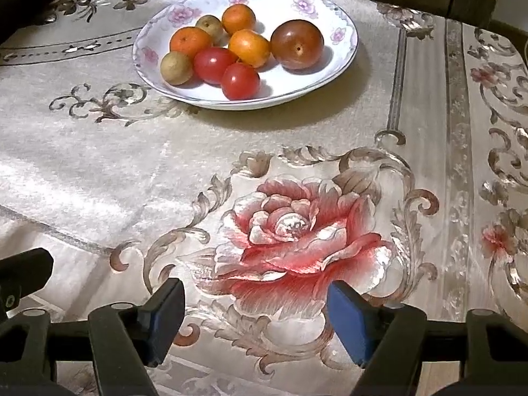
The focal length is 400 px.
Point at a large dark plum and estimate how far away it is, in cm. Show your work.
Pixel: (297, 37)
Opposite edges: (269, 46), (324, 46)
Size in pixels = 324 − 269 = 55 px
Real size ≈ 4.2 cm
Distance from the camera = focal length × real size ÷ size in pixels = 400 × 4.2 ÷ 55 = 30.5 cm
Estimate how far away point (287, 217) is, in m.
0.24
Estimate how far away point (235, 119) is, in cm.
29.1
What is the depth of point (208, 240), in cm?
23.1
